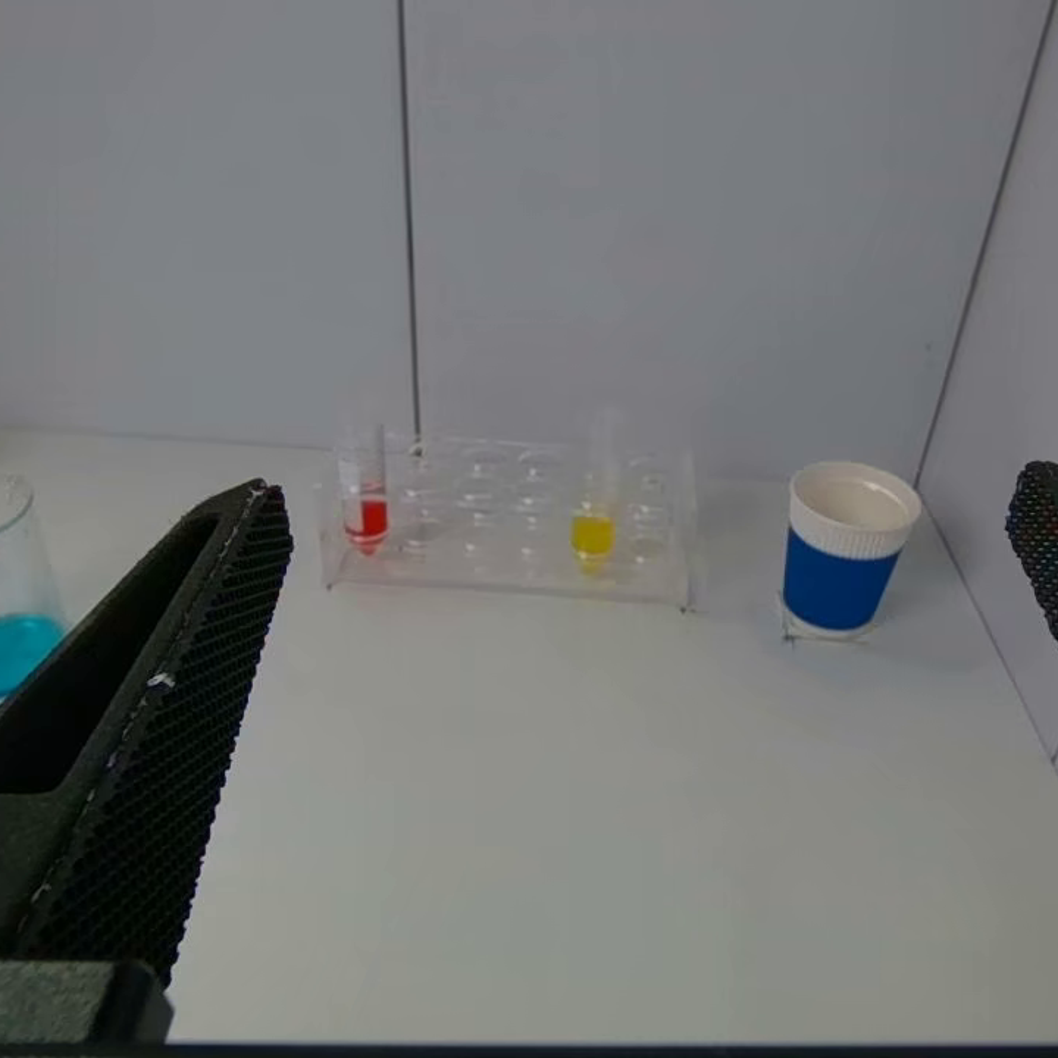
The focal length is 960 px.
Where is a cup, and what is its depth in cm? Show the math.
Location: (853, 501)
Endpoints: (843, 637), (859, 463)
Apparent size = sqrt((859 - 843)^2 + (637 - 463)^2) = 175 px
True size: about 10.8 cm
Depth = focal length * true size / apparent size = 960 * 10.8 / 175 = 59.2 cm
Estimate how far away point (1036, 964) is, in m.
0.42
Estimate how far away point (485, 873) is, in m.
0.44
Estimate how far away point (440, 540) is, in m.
0.64
